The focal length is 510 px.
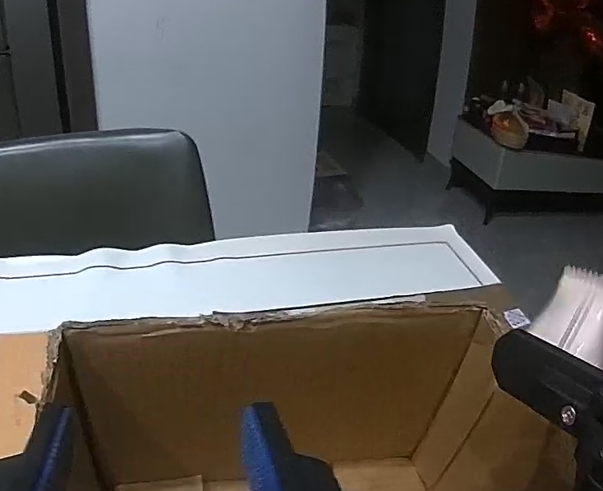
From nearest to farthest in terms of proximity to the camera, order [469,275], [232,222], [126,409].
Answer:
1. [126,409]
2. [469,275]
3. [232,222]

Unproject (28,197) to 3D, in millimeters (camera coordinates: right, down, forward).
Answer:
(-308, -60, 516)

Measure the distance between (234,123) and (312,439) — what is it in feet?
3.61

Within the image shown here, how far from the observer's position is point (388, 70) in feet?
10.25

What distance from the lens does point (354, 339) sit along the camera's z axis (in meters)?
0.26

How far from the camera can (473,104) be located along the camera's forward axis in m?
2.28

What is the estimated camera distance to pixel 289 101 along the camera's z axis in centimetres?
131.0

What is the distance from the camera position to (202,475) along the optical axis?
0.972 ft

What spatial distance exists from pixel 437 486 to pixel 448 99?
246.8 cm

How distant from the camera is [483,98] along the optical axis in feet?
7.37

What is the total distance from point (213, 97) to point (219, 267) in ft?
2.70

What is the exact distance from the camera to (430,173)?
2709 mm

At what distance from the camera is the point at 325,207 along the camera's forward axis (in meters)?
1.77

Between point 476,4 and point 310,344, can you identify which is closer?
point 310,344

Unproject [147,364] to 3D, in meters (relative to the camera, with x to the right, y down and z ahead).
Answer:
(-0.073, 0.058, 0.231)

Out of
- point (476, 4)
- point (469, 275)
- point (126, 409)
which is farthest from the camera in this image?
point (476, 4)

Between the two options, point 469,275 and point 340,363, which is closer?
point 340,363

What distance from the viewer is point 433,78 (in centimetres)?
262.7

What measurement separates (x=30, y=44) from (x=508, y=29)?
2106 mm

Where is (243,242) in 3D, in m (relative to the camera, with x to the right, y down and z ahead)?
(-0.066, -0.004, 0.576)

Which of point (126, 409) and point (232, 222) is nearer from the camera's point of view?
point (126, 409)

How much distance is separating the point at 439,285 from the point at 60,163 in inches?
17.70

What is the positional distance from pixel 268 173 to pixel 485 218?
132.4cm
